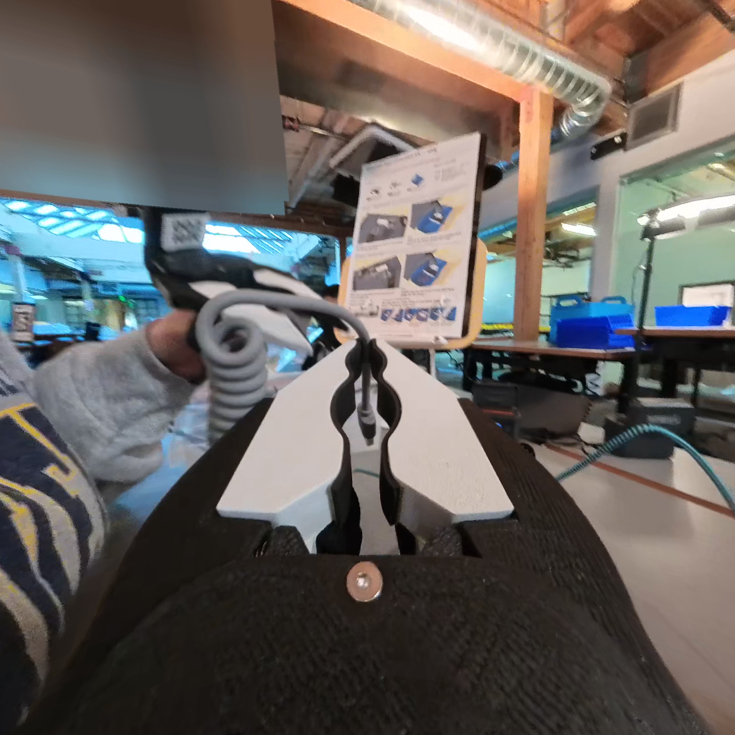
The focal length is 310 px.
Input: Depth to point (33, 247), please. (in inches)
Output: ~193.5 in.
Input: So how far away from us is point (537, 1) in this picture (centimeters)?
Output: ~245.3 cm.
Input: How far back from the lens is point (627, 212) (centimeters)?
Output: ~329.3 cm.
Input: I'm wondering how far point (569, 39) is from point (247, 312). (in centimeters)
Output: ~371.9 cm.
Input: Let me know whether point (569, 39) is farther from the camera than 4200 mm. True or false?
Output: False.
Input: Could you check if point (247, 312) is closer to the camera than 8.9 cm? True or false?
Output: False.
